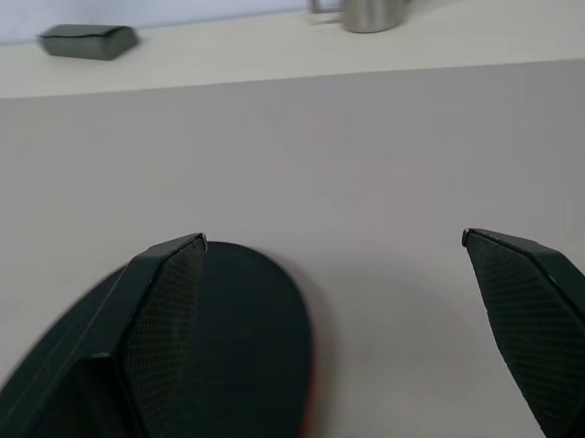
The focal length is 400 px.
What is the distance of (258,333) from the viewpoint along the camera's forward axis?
187mm

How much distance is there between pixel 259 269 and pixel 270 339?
0.044 meters

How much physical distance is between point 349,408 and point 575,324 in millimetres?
118

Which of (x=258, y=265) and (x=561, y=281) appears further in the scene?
(x=258, y=265)

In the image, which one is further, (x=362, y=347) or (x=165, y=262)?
(x=362, y=347)

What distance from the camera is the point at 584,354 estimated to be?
6.2 cm

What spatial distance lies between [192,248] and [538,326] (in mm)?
74

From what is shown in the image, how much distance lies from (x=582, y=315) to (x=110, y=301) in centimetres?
7.7

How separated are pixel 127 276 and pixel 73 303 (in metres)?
0.199

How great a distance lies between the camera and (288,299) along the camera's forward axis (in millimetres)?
197

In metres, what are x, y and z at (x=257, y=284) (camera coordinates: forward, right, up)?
(0.209, -0.018, -0.034)

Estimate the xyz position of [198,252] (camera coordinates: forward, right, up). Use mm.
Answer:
(100, -24, -8)

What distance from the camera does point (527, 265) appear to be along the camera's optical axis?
0.251ft

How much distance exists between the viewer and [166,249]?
0.281 ft

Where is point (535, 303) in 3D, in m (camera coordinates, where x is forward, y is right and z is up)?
(0.074, 0.046, -0.016)

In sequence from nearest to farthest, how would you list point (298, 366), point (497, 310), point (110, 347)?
point (110, 347), point (497, 310), point (298, 366)

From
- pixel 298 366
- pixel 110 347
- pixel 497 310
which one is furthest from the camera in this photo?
pixel 298 366

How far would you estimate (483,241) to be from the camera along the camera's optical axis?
9.6 centimetres

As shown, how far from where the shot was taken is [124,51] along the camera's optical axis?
1.902ft

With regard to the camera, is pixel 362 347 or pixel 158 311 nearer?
pixel 158 311

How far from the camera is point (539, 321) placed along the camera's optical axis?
7.3 cm

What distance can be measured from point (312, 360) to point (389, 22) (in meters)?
0.428

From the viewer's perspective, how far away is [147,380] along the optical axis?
0.219 feet
